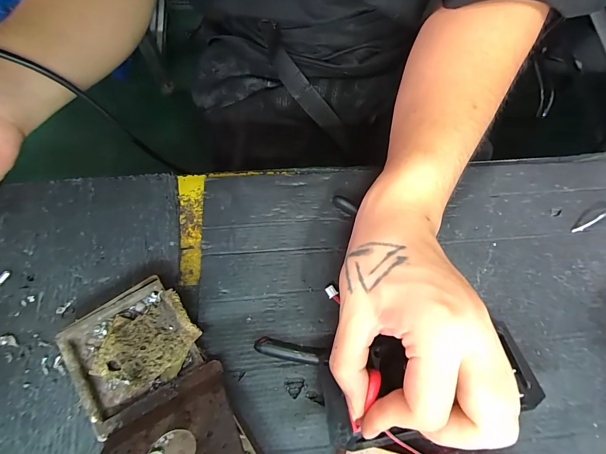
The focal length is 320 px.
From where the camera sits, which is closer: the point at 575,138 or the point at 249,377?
the point at 249,377

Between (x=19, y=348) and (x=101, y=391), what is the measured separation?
2.63 inches

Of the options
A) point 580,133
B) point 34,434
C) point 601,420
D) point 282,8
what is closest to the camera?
point 34,434

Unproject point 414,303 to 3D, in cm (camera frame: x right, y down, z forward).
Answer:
(5.5, 3.8, 15.9)

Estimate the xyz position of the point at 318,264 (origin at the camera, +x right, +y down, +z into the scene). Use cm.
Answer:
(1.2, 2.9, 24.9)

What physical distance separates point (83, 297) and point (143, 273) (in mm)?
43

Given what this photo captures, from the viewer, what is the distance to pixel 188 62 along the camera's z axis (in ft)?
3.69

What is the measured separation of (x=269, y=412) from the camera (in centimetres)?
21.8

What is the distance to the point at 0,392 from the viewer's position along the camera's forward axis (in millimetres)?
207

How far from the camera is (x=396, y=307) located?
0.540 feet

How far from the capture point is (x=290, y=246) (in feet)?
0.82

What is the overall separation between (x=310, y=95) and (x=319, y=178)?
14.6 centimetres

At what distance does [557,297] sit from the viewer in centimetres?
25.7

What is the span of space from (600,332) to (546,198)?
11.2 centimetres

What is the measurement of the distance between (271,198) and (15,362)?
206 mm

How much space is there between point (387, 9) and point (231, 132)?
0.21 meters

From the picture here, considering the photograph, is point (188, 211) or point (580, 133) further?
point (580, 133)

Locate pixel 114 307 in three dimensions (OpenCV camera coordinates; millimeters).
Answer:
(-128, 54, 216)

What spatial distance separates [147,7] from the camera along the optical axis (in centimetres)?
33.3

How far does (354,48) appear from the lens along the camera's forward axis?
1.135 feet

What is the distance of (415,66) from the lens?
257 mm

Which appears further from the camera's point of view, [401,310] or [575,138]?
[575,138]

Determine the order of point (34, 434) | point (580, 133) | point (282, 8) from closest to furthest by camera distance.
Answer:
1. point (34, 434)
2. point (282, 8)
3. point (580, 133)
